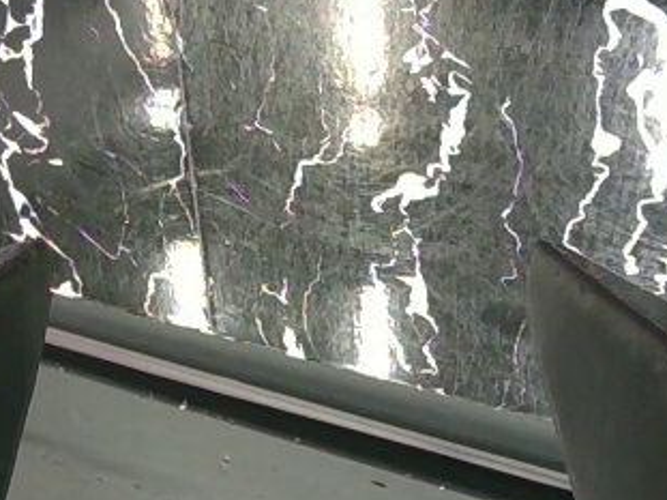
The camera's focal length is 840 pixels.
Operator: depth check: pixel <37, 129> vs pixel <243, 18>, which is farther
Tell me briefly.
Robot: pixel <37, 129>
Operator: What is the depth value of pixel <236, 146>? Tell me briefly.
Robot: Roughly 26.5cm from the viewpoint.
Operator: Please tell me the depth of pixel <417, 114> as seen from the camera. Tell me briefly.
Robot: 23.5cm from the camera.
Operator: which is deeper pixel <67, 350> or pixel <614, 254>
Answer in a sentence.
Robot: That's pixel <67, 350>.
